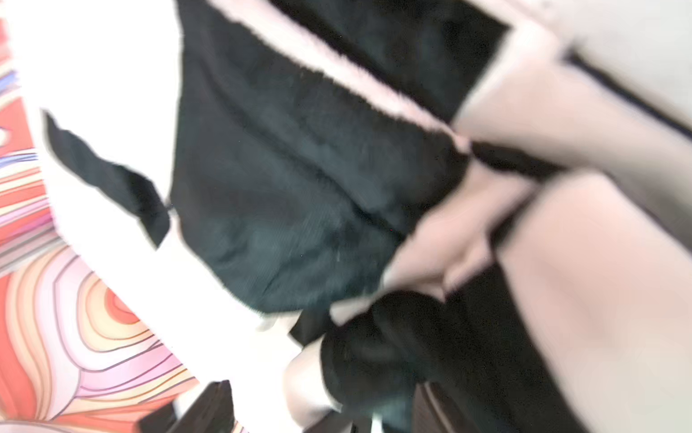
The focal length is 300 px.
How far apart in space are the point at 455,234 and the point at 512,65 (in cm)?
5.8

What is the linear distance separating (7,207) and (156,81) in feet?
1.609

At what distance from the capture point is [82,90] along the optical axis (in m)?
0.259

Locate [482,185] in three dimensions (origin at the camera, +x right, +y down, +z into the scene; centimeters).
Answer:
(5.1, -1.1, 11.5)

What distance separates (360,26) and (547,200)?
0.087 metres

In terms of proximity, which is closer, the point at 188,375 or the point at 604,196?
the point at 604,196

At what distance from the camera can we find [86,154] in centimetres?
24.5

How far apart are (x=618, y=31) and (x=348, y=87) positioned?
84mm

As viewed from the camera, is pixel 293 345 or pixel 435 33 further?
pixel 293 345

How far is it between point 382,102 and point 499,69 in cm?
4.1

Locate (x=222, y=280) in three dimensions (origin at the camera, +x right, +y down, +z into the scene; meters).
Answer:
(-0.082, 0.040, 0.196)

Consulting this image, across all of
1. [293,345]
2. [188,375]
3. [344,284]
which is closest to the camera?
[344,284]

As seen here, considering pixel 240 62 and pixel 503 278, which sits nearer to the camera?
pixel 503 278

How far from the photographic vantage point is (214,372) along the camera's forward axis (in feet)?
1.655

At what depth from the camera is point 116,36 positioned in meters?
0.202

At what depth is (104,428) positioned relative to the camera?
0.519 meters

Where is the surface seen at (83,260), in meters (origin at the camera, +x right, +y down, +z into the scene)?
(-0.519, 0.081, 0.574)

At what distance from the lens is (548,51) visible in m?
0.101

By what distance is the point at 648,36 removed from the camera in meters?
0.092

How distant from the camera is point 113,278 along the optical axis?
52.2 cm

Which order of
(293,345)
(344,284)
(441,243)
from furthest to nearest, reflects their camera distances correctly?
(293,345) > (344,284) > (441,243)

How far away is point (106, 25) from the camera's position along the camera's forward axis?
0.203 m

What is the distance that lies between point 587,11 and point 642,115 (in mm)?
34
